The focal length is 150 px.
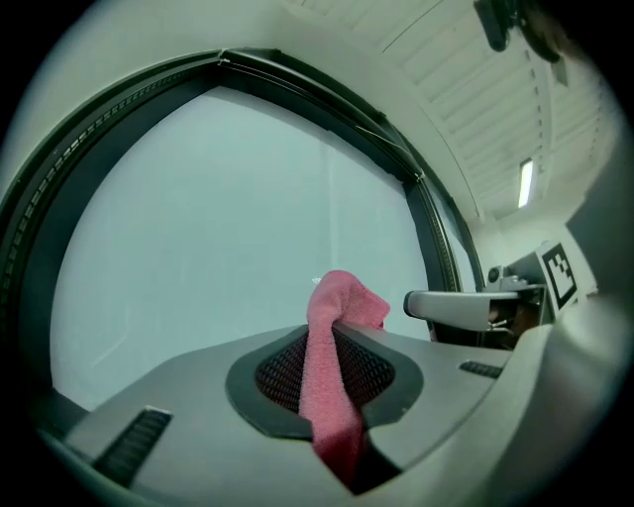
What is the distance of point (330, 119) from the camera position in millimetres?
388

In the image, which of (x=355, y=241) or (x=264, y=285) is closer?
(x=264, y=285)

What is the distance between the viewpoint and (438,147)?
3.849 ft

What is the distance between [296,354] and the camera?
87 millimetres

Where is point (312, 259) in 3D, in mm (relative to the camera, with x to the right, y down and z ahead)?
(-9, 14, 231)

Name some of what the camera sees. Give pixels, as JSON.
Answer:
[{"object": "cloth", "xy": [332, 387]}, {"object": "glass", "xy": [219, 229]}]

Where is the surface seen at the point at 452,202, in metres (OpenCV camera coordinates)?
(2.024, -0.735, 1.757)

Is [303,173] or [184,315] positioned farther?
[303,173]

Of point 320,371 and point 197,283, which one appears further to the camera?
point 197,283

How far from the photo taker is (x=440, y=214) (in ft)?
1.599

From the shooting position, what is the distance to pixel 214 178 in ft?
0.610

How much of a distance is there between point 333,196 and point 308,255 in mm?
158

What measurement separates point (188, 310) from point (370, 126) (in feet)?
2.062

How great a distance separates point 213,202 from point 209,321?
0.500ft

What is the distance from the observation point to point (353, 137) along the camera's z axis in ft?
1.465

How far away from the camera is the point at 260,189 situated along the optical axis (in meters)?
0.223

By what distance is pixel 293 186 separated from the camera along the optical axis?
26.3cm

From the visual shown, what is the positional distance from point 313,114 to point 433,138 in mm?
1599
